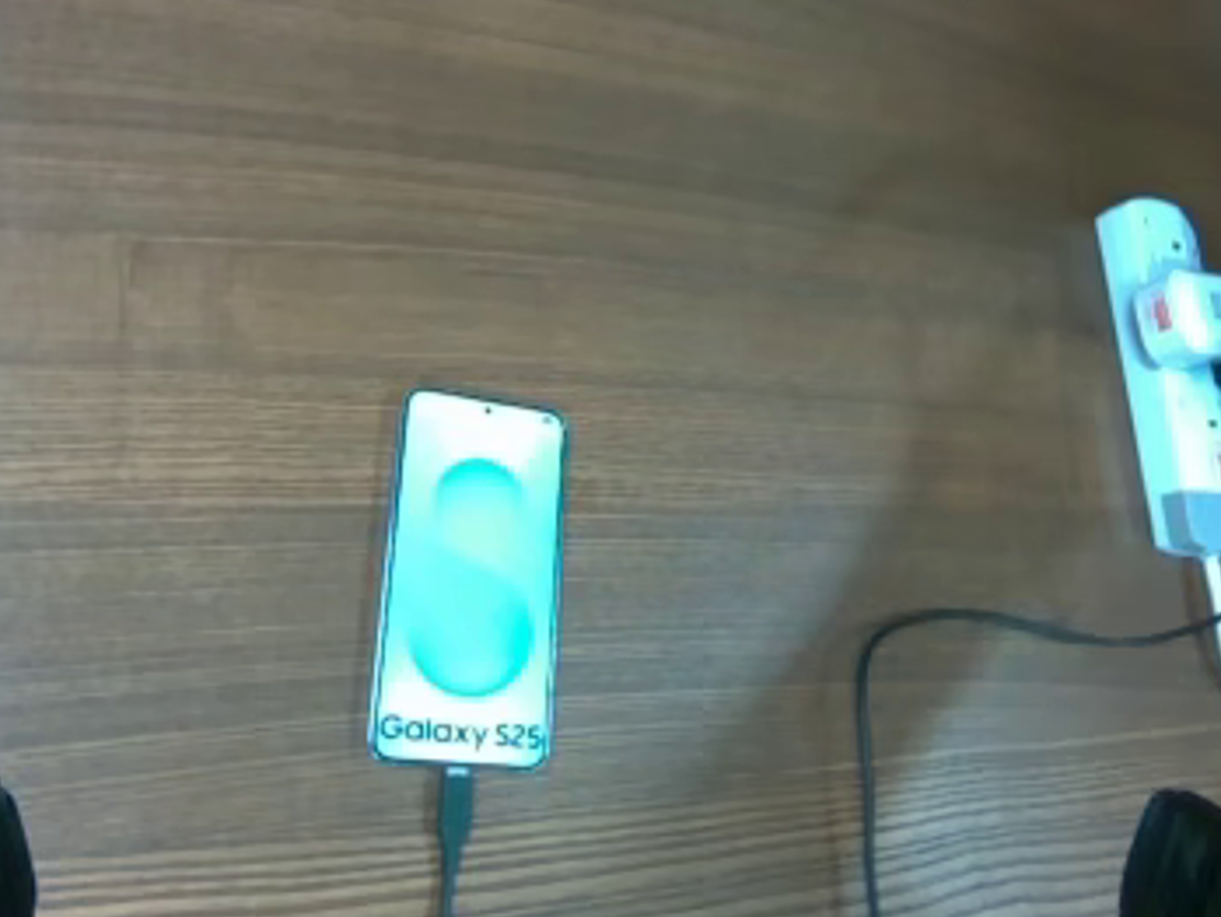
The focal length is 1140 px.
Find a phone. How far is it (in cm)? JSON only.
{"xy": [470, 579], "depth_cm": 44.4}
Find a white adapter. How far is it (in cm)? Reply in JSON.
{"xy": [1156, 274], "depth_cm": 63.9}
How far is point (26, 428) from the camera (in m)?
0.397
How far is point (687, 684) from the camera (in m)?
0.481
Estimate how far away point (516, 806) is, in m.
0.437
